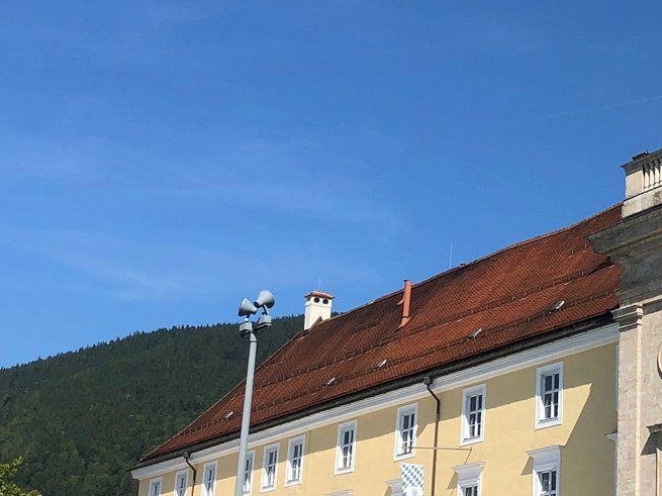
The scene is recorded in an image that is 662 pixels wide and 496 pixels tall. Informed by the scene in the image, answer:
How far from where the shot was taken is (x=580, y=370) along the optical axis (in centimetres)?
3834

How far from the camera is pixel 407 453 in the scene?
1798 inches

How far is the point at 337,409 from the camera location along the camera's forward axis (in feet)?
165

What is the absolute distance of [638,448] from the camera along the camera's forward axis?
31994mm

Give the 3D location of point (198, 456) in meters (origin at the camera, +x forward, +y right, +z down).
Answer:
(59.73, -5.38, 8.70)

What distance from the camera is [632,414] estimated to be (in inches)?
1276

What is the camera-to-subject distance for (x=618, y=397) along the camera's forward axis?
34231 mm

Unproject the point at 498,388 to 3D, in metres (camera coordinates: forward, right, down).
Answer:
(42.18, 5.07, 4.25)

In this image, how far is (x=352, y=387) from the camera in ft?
165

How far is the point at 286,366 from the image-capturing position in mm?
62830

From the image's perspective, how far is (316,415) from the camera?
2031 inches
